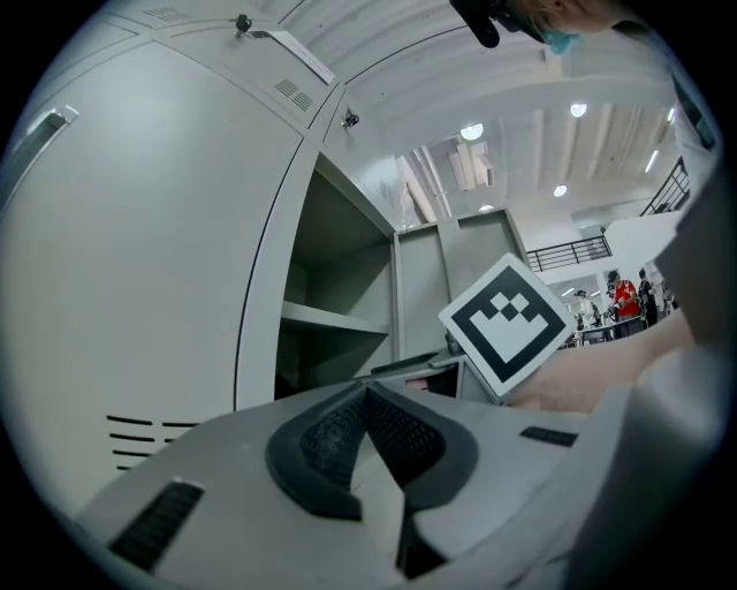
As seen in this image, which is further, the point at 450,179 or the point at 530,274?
the point at 450,179

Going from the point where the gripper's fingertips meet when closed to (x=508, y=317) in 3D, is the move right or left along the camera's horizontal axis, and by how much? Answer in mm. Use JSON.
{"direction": "right", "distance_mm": 74}

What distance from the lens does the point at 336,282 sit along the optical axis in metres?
0.54

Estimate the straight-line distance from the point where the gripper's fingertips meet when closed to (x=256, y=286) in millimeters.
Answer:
112

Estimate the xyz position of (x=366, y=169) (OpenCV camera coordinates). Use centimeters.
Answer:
(-0.4, -25.8, 32.5)

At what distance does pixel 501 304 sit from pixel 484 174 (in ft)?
17.89

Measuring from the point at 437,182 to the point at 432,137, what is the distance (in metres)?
3.37

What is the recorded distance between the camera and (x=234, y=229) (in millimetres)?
110

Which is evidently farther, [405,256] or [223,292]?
[405,256]

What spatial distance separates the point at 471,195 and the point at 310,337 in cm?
587.6

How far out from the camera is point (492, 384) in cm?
8.1

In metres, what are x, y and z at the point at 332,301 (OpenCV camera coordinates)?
(-0.113, 0.030, 0.527)

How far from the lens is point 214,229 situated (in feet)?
0.32

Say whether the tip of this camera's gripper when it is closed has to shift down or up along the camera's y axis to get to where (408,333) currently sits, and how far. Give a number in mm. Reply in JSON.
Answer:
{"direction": "down", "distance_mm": 29}

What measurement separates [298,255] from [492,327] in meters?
0.54

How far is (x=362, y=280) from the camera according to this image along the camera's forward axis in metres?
0.48

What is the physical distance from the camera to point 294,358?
1.757 feet

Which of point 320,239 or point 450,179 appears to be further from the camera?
point 450,179

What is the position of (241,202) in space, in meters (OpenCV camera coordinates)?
(-0.105, -0.074, 0.115)

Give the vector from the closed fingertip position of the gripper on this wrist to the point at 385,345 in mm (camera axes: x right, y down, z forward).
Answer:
(30, 71, 280)

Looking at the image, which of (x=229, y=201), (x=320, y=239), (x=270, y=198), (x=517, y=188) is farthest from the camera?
(x=517, y=188)

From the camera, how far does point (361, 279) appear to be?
48.1 cm

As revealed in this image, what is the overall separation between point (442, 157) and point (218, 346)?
5.09 metres

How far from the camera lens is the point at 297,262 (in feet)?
1.87

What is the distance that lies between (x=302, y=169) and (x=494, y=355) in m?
0.25

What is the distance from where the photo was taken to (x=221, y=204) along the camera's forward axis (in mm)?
101

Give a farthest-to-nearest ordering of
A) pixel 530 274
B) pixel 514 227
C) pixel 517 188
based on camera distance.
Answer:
pixel 517 188 → pixel 514 227 → pixel 530 274
